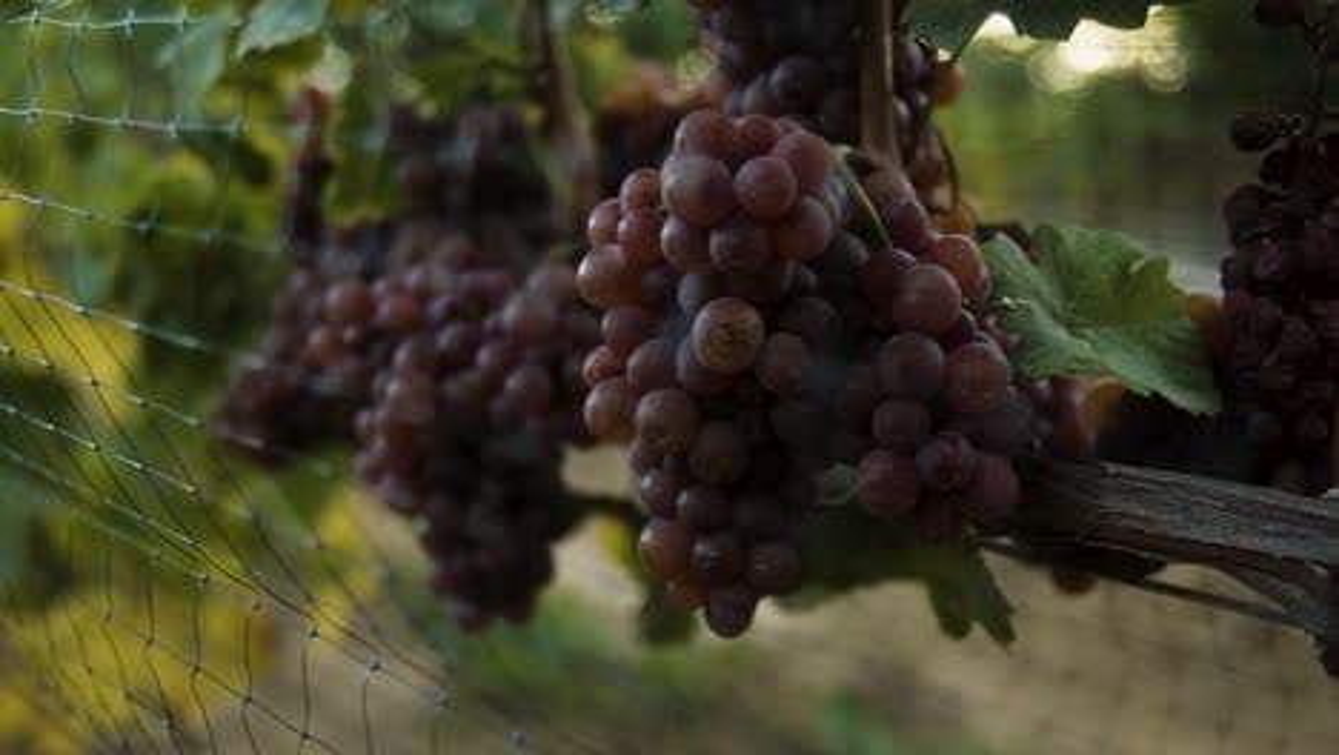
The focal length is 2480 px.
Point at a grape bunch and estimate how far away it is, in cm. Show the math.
Position in the image: (716, 353)
Endpoints: (716, 112), (716, 627)
Span in the image = 627 - 112 = 515 px
True span ≈ 12.8 cm
Distance = focal length × true span / span in the image = 2480 × 12.8 / 515 = 61.6 cm
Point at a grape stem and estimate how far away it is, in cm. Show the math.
Position in the image: (859, 193)
Endpoints: (836, 147), (882, 244)
Span in the image = √((882 - 836)² + (244 - 147)²) = 107 px
True span ≈ 2.7 cm
Distance = focal length × true span / span in the image = 2480 × 2.7 / 107 = 62.6 cm
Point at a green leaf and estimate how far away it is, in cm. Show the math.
Position in the image: (1100, 316)
Endpoints: (985, 247), (1217, 390)
Span in the image = √((1217 - 985)² + (390 - 247)²) = 273 px
True span ≈ 7.2 cm
Distance = focal length × true span / span in the image = 2480 × 7.2 / 273 = 65.4 cm
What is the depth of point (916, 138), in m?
0.715
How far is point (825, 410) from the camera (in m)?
0.622
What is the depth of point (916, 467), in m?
0.610
